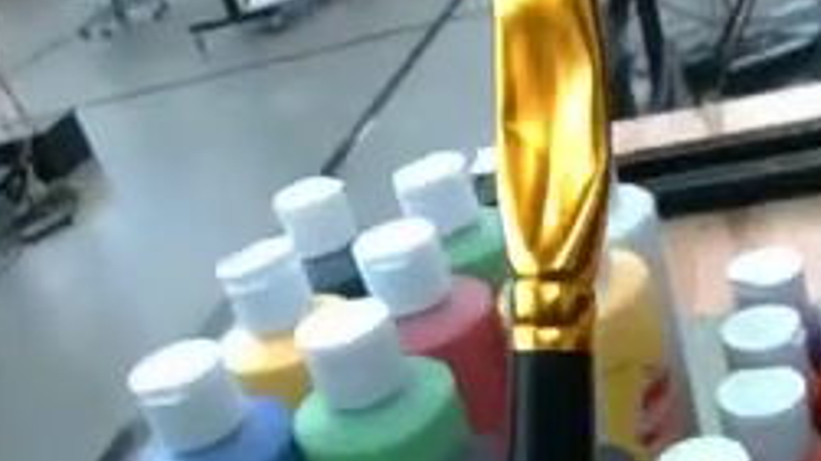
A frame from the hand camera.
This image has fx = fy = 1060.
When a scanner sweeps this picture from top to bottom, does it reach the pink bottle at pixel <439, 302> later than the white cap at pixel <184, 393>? no
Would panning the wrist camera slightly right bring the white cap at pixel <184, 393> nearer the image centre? no
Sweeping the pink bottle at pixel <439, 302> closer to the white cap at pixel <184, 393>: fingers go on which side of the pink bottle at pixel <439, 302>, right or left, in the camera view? right
